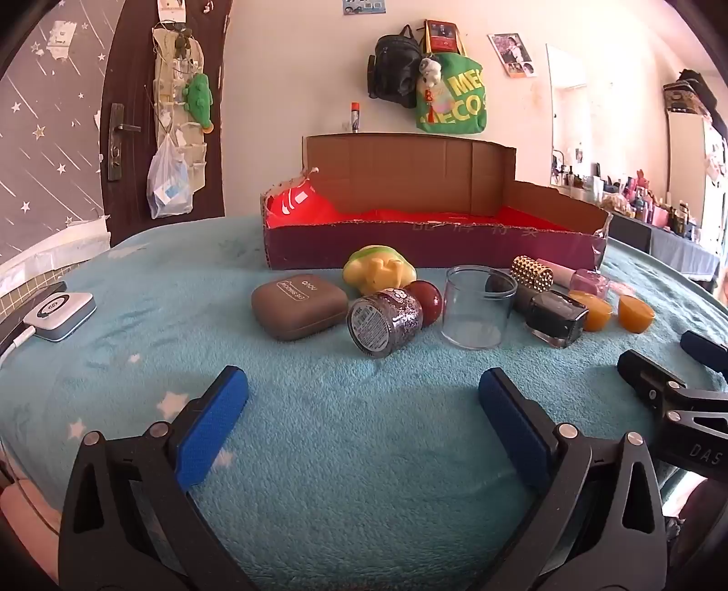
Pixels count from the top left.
[request] How far is the brown case at (298,307) to the spot at pixel (567,269), in centimetres? Number only.
[reply] 22.5
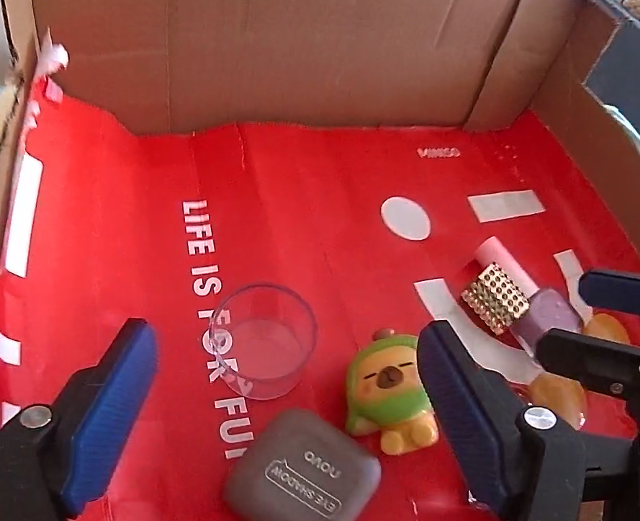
[request] How far is the spot at pixel (396,78) to the gray case at (302,481), in centimetres? Number only.
[reply] 23.4
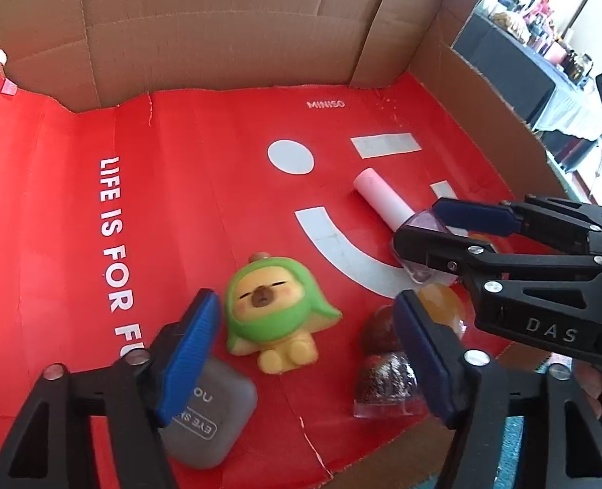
[request] How far is the dark glittery bottle at (383,372) to the spot at pixel (95,123), in centimetres? Number only.
[reply] 23.1
